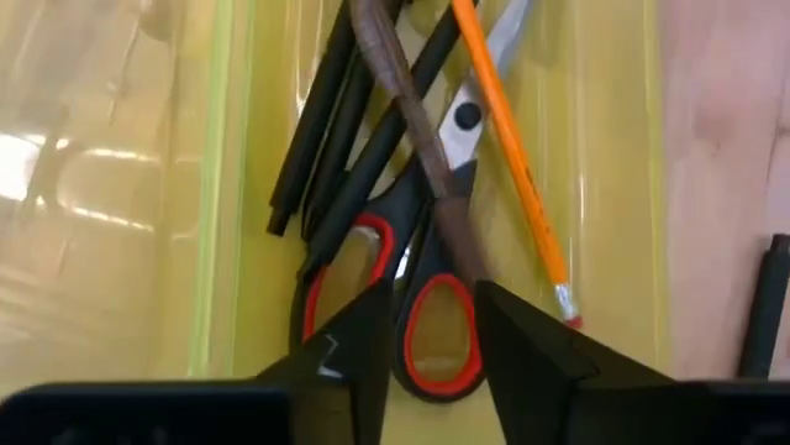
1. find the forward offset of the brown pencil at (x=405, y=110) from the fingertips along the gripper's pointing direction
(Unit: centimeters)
5.2 cm.
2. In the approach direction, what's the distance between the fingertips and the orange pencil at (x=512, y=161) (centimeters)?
5.4 cm.
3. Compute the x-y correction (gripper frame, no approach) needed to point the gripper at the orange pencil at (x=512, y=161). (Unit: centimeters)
Right 3.3 cm; up 2.7 cm.
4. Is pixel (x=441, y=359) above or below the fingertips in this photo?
Below.
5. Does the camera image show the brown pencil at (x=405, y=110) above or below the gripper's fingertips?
Above.
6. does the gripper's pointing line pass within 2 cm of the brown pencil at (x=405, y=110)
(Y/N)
N.
